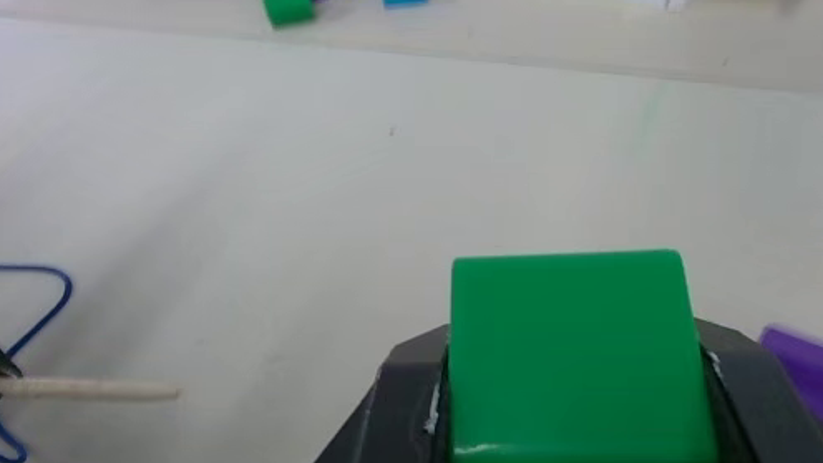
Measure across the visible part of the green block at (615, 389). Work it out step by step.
Physical span: about 2.8 cm
Opposite edges: (450, 393), (706, 388)
Span in pixels = sqrt((706 - 450)^2 + (393 - 388)^2) = 256 px
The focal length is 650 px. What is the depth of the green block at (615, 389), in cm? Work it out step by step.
Distance from the camera = focal length * physical span / span in pixels = 650 * 2.8 / 256 = 7.1 cm
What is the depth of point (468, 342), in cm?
7.6
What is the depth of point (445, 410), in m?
0.071
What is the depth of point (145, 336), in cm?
26.4
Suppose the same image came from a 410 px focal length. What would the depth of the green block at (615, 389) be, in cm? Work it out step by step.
Distance from the camera = focal length * physical span / span in pixels = 410 * 2.8 / 256 = 4.5 cm
